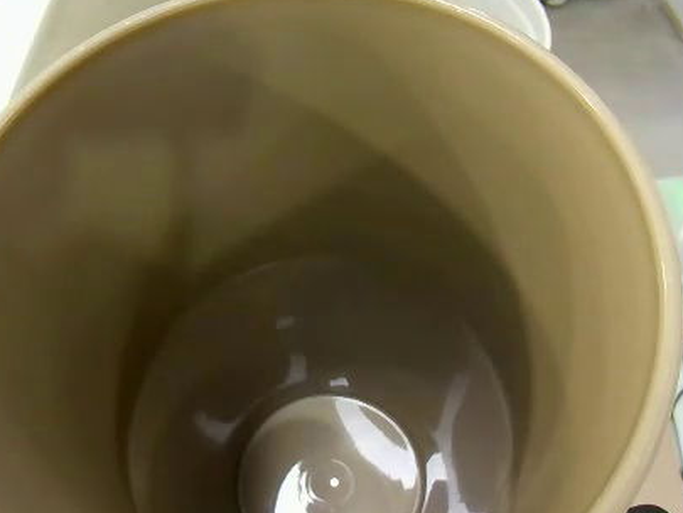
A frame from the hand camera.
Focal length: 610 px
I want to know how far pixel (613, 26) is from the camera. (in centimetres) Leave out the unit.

193.2

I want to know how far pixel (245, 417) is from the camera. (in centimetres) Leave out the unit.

14.1

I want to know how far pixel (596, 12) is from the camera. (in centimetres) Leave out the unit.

197.5

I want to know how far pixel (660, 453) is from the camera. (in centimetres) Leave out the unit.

41.0

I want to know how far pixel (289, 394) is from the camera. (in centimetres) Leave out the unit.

14.3

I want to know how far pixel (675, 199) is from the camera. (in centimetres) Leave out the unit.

66.5

